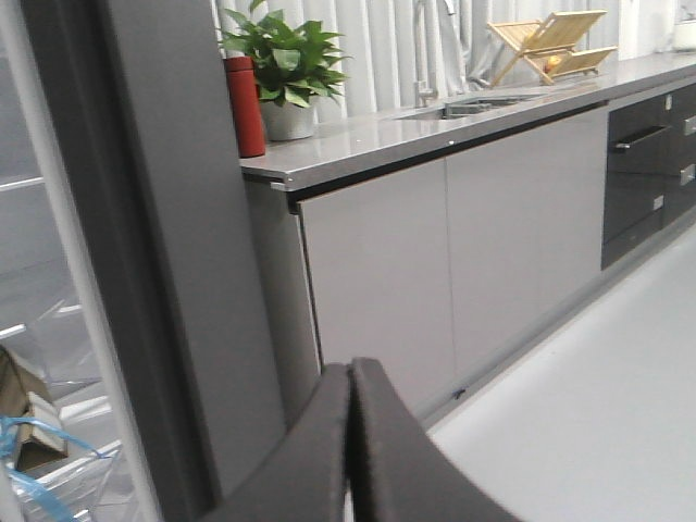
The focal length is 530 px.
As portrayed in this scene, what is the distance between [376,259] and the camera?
1.342 metres

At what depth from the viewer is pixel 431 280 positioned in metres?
1.500

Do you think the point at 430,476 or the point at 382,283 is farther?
the point at 382,283

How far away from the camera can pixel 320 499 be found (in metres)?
0.066

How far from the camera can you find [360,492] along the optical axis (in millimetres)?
79

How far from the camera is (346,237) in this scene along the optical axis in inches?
49.47

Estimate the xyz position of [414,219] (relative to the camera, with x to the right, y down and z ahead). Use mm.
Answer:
(186, -77, 1409)

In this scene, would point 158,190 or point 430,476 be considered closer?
point 430,476

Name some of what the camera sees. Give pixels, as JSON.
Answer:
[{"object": "rack", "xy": [545, 40]}, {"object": "bottle", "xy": [244, 106]}, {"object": "plant", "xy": [286, 54]}]

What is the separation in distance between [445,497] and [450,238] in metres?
1.499

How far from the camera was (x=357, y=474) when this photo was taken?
8.5cm

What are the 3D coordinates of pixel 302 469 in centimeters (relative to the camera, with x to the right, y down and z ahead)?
(-0.6, 3.0, 7.4)

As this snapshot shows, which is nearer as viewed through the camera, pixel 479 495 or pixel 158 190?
pixel 479 495

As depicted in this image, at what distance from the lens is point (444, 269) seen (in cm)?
153.7

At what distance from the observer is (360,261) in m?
1.302

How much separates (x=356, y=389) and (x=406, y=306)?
135.7 centimetres
